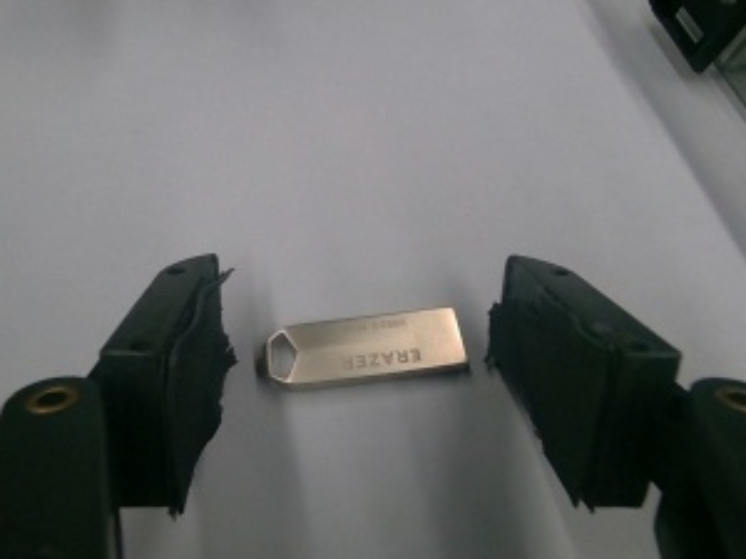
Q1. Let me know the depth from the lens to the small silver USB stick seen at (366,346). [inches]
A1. I'd estimate 4.2 in.

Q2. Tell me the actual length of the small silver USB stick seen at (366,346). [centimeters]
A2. 3.9 cm.

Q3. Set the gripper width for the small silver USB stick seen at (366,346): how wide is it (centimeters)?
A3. roughly 1.2 cm

